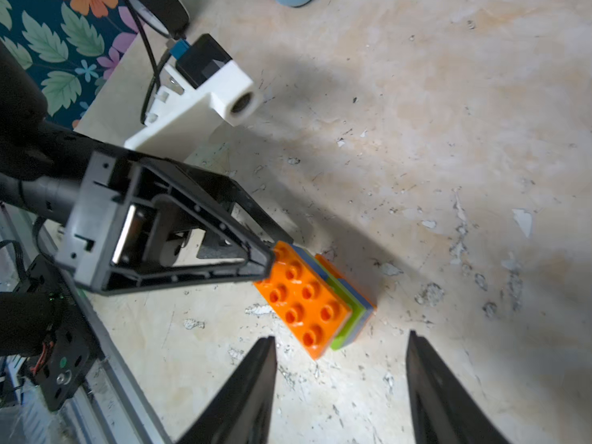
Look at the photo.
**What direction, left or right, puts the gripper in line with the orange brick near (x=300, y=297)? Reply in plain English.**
Relative to my fingers, the orange brick near (x=300, y=297) is on my left.

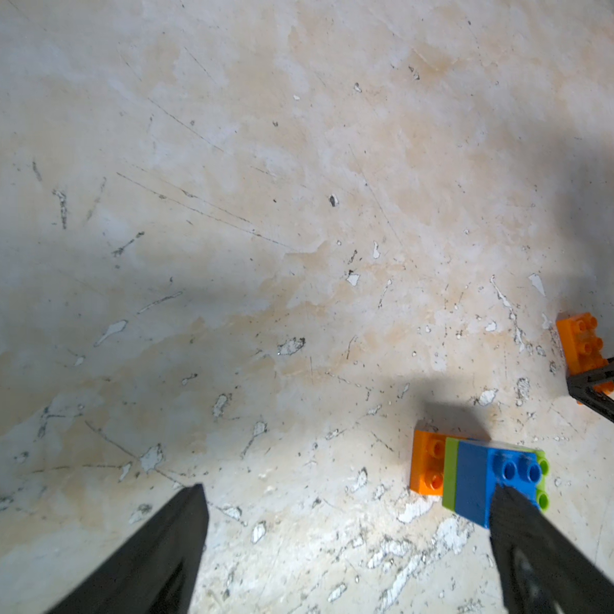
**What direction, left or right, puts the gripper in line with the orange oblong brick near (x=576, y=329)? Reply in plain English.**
Relative to my fingers, the orange oblong brick near (x=576, y=329) is on my right.

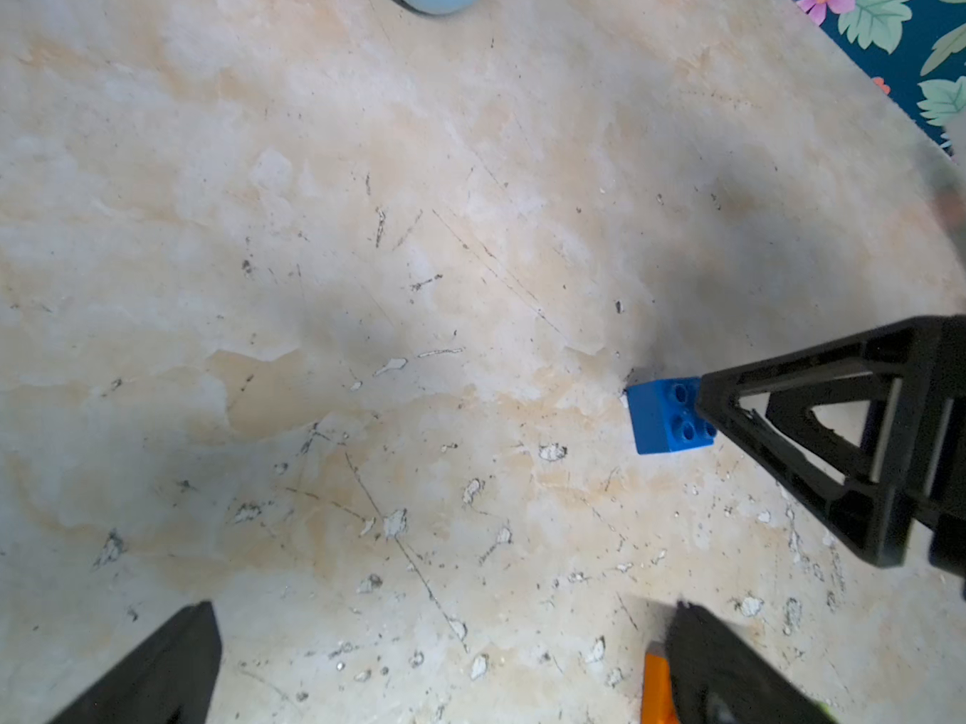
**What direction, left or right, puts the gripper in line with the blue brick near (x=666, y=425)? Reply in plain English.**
Relative to my fingers, the blue brick near (x=666, y=425) is on my right.

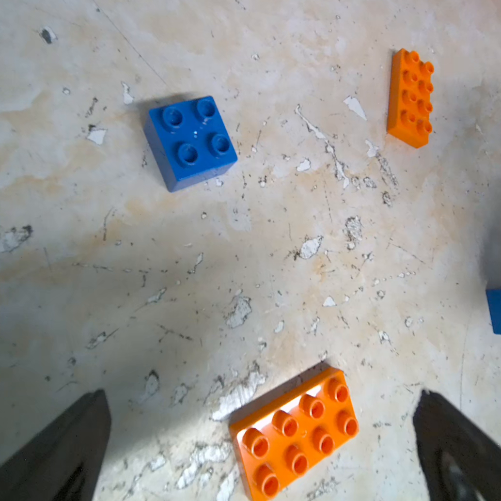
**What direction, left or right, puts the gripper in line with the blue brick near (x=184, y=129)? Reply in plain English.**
Relative to my fingers, the blue brick near (x=184, y=129) is on my left.

